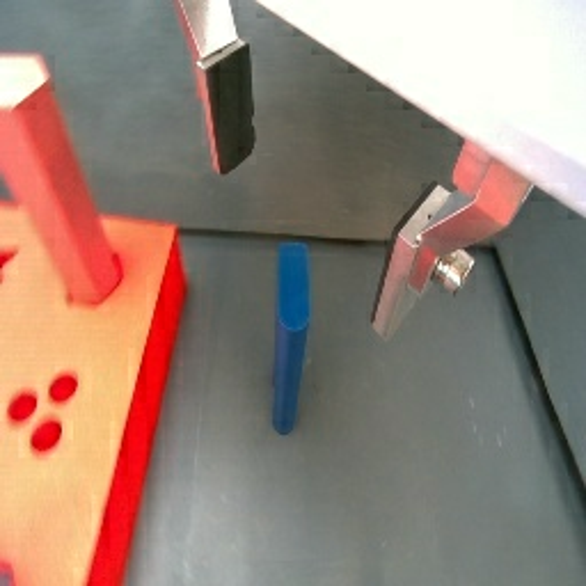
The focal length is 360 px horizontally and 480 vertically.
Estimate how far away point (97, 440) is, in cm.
18.1
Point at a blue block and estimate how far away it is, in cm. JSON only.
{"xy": [294, 310], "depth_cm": 16.4}
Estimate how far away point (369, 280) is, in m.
0.304
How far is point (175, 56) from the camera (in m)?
0.283
